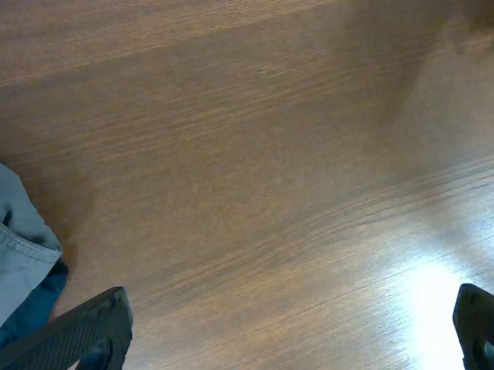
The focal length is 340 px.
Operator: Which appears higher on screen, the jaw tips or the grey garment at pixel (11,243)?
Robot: The grey garment at pixel (11,243) is higher in the image.
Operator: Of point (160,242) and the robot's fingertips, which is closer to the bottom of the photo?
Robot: The robot's fingertips are closer to the bottom edge than point (160,242).
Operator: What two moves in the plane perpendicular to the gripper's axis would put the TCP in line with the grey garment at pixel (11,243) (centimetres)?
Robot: Move the gripper 24.3 cm left and 9.7 cm down.
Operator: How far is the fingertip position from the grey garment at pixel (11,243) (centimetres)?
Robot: I estimate 30.7 cm.
